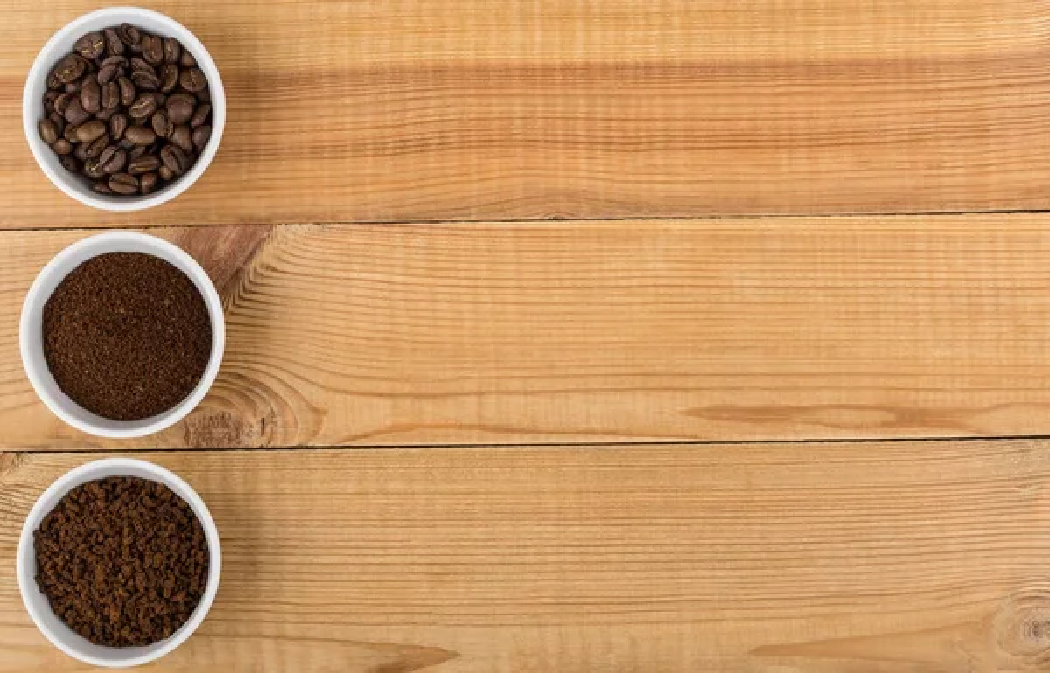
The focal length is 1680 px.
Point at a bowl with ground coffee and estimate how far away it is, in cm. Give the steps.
Pixel: (119, 561)
Opposite edges: (84, 661), (153, 464)
Apparent size = √((153 - 84)² + (661 - 464)²) = 209 px
True size ≈ 7.2 cm
Distance from the camera = focal length × true size / apparent size = 1680 × 7.2 / 209 = 57.9 cm
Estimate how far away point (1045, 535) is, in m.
0.61
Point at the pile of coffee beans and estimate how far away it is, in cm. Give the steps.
Pixel: (126, 111)
Opposite edges: (48, 90), (210, 133)
Apparent size = √((210 - 48)² + (133 - 90)²) = 168 px
True size ≈ 5.9 cm
Distance from the camera = focal length × true size / apparent size = 1680 × 5.9 / 168 = 59.0 cm
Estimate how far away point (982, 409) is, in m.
0.61
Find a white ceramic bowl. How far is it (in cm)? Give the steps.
Pixel: (41, 600)
Opposite edges: (79, 658), (146, 462)
Apparent size = √((146 - 79)² + (658 - 462)²) = 207 px
True size ≈ 7.1 cm
Distance from the camera = focal length × true size / apparent size = 1680 × 7.1 / 207 = 57.6 cm
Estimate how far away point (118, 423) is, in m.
0.59
